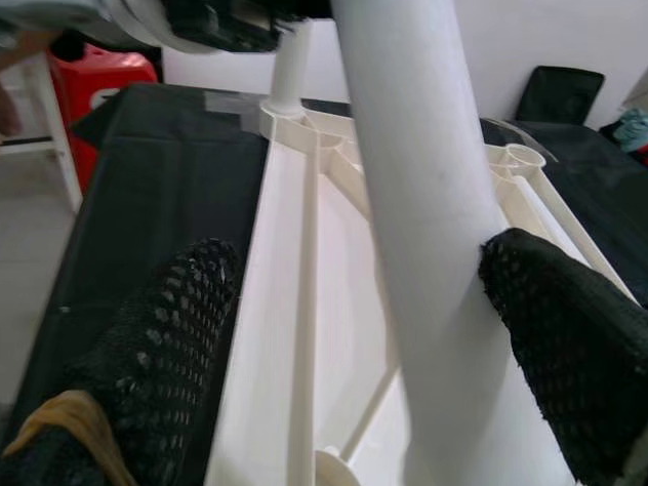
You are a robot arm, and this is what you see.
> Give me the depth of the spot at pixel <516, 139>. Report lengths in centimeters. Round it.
~70 centimeters
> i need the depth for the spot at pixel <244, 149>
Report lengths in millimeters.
~509 millimeters
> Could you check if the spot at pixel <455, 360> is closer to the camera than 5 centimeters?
No
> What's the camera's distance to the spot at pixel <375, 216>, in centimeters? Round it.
~11 centimeters
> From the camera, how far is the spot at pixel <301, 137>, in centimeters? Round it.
~42 centimeters
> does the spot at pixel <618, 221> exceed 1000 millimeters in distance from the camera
No
